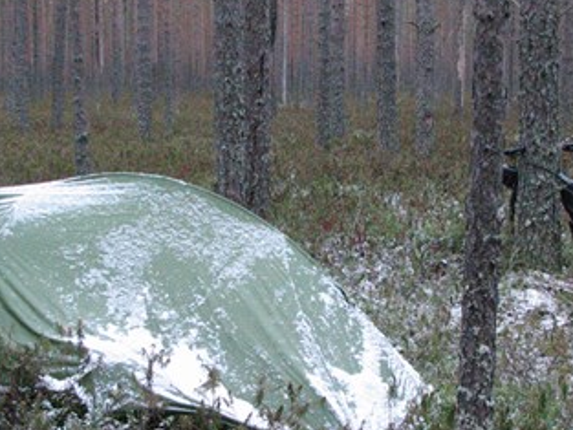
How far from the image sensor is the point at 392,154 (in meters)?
13.7

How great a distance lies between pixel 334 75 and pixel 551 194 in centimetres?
926

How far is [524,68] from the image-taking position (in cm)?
753

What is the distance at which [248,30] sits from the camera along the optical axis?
774 centimetres

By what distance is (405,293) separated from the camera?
7.24 meters

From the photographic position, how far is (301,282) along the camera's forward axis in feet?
17.6

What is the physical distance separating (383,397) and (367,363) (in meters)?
0.27

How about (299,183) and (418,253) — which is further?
(299,183)

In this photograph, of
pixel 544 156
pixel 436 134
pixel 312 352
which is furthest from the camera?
pixel 436 134

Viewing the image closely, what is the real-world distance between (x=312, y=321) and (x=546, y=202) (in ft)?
11.3

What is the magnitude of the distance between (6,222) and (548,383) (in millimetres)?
3297

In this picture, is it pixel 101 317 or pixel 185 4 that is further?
pixel 185 4

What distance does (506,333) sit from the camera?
617 centimetres

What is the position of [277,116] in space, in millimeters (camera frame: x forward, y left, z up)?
(23670, 236, 2603)

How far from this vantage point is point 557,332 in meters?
6.15

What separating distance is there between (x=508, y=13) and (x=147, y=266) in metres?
2.58

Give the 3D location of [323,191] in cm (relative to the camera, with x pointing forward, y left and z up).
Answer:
(1027, -42, 27)

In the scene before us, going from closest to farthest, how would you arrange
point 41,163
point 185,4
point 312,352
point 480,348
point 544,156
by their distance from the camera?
point 480,348, point 312,352, point 544,156, point 41,163, point 185,4

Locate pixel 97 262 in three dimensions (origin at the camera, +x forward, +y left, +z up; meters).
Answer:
(5.27, 1.11, -0.28)

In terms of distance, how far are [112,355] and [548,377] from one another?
8.60 ft

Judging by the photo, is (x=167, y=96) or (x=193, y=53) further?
(x=193, y=53)

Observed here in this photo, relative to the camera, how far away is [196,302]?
505 centimetres

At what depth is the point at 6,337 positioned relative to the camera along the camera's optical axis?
4971mm
